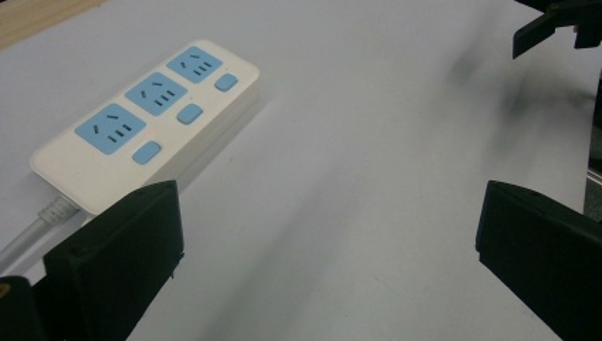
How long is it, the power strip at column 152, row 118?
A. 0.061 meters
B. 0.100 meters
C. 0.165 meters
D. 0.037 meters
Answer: C. 0.165 meters
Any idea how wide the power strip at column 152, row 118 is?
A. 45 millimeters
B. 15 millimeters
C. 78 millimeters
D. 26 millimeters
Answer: C. 78 millimeters
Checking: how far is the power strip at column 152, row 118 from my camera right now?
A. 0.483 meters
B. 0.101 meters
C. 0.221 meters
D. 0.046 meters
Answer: C. 0.221 meters
